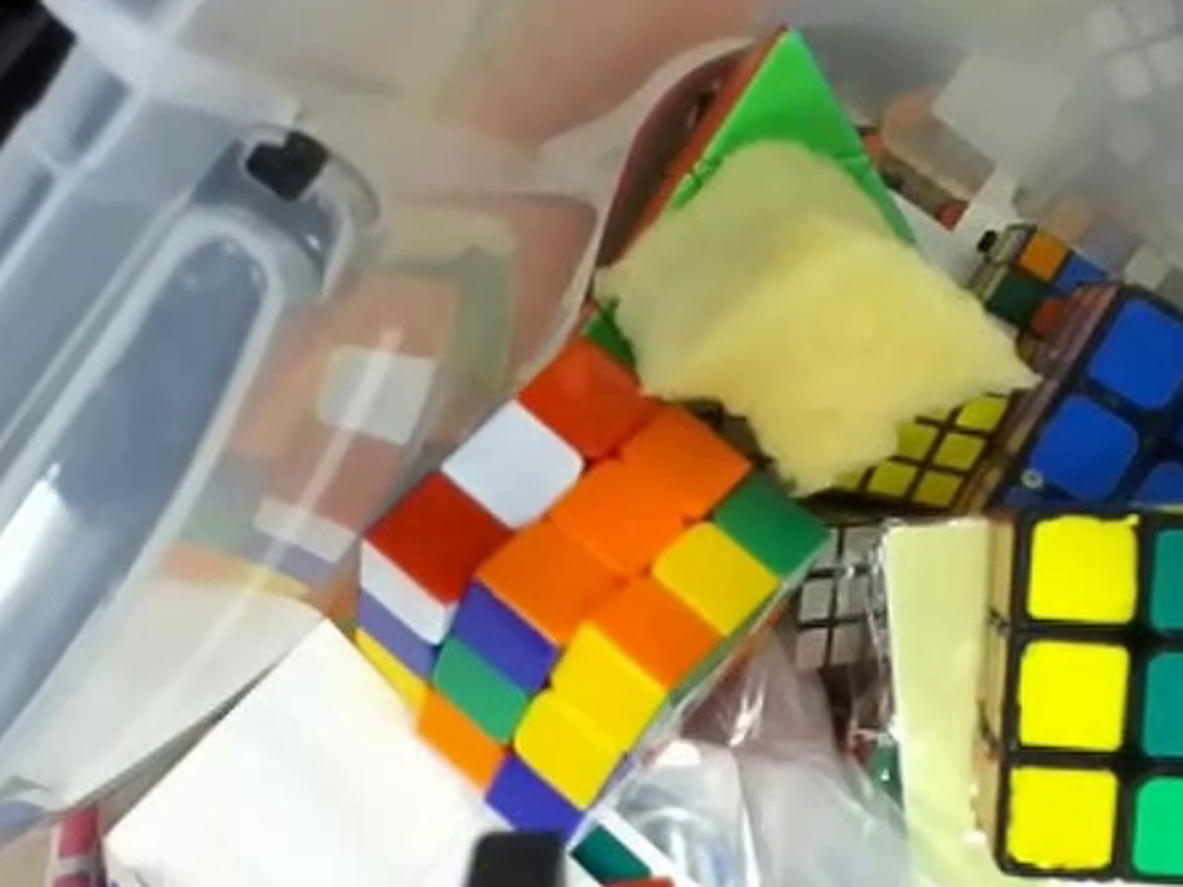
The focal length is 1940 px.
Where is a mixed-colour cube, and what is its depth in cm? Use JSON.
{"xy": [575, 565], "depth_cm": 32.2}
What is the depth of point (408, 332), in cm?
32.6
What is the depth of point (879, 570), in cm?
34.4
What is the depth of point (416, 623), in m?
0.335
